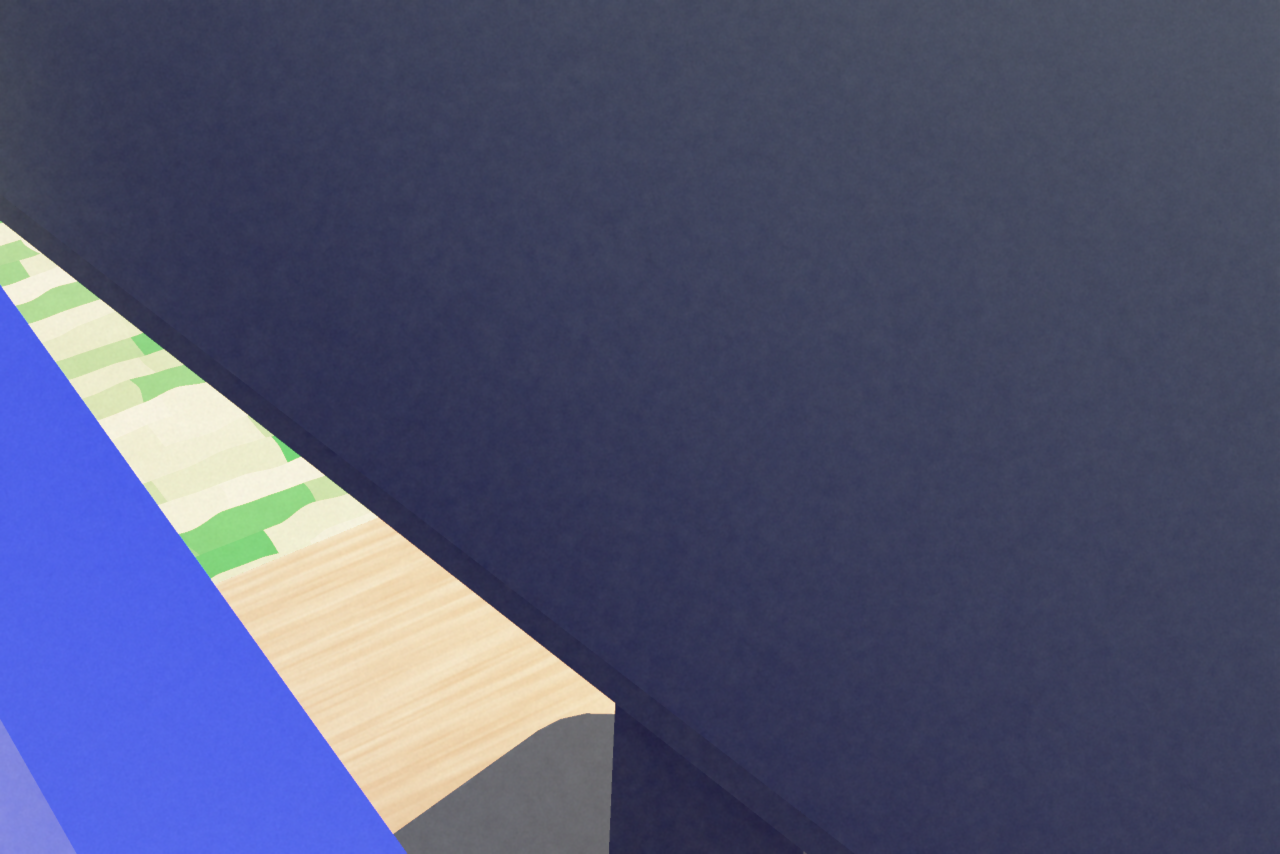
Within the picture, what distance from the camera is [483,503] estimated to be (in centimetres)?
42.2

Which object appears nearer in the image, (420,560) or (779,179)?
(779,179)

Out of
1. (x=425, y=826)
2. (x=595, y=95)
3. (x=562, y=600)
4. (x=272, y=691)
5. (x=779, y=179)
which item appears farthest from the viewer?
(x=425, y=826)

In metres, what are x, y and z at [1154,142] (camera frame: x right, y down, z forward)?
(0.065, -0.036, 0.255)

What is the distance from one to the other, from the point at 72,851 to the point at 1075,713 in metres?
0.202

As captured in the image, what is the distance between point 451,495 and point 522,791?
168 mm

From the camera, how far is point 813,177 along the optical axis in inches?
11.97

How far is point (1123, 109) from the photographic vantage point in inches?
10.10

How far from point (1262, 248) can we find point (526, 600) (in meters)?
0.213

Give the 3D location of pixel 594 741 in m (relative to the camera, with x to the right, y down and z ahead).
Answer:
(-0.013, 0.092, 0.587)

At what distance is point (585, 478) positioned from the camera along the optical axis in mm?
389

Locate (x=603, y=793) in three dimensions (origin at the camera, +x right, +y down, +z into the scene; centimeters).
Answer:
(-1.0, 10.4, 57.3)

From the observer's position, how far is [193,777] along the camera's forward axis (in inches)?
5.94

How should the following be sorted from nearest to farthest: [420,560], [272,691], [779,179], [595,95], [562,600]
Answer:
[272,691]
[779,179]
[595,95]
[562,600]
[420,560]

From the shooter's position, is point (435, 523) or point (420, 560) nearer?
point (435, 523)

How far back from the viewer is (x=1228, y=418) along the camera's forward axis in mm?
267

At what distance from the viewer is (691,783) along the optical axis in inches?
17.02

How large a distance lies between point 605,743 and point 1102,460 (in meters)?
0.321

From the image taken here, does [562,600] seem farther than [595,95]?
Yes

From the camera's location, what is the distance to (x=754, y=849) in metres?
0.426

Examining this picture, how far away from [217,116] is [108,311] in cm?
187.2

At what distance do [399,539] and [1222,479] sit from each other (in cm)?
42.2

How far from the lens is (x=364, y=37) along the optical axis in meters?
0.375
